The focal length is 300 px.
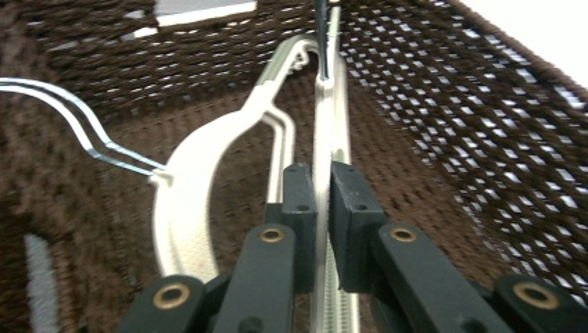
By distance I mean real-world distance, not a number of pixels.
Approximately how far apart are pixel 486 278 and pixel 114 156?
28.8 cm

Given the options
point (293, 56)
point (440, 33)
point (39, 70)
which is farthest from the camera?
point (293, 56)

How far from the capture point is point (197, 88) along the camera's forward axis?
0.271m

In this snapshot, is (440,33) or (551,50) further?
(551,50)

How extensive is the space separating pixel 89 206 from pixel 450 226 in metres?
0.248

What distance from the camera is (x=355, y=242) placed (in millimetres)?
77

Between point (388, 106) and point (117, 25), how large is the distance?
22.7 centimetres

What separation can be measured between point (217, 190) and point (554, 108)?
0.217 meters

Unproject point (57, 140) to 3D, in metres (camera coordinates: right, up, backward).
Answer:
(-0.131, 0.014, -0.166)

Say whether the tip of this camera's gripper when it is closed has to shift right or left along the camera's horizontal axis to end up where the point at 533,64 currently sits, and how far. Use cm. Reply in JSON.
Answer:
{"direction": "right", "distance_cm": 12.4}

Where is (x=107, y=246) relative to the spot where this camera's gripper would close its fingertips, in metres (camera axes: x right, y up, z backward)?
(-0.124, -0.043, -0.069)

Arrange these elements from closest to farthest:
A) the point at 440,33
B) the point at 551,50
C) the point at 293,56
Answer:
the point at 440,33 → the point at 293,56 → the point at 551,50

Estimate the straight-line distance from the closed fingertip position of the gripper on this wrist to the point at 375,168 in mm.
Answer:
152

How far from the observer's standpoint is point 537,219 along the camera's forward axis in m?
0.196

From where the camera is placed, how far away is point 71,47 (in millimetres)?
197

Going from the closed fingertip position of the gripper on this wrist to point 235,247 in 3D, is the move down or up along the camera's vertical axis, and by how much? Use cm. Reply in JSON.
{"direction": "down", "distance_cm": 5.0}

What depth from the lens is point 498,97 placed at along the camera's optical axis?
0.190 meters

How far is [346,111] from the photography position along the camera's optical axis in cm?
27.9

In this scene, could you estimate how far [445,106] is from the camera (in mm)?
227

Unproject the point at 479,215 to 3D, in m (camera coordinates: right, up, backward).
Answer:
(0.147, -0.039, -0.234)

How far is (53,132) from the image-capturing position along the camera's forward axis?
0.541ft

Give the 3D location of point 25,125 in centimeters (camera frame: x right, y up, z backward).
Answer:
(-12.2, 1.8, -13.6)

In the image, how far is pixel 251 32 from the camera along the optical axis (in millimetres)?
259

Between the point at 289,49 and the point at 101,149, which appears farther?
the point at 289,49

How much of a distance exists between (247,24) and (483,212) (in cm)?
24.3

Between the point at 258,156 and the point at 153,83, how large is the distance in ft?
0.346

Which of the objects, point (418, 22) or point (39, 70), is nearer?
point (39, 70)
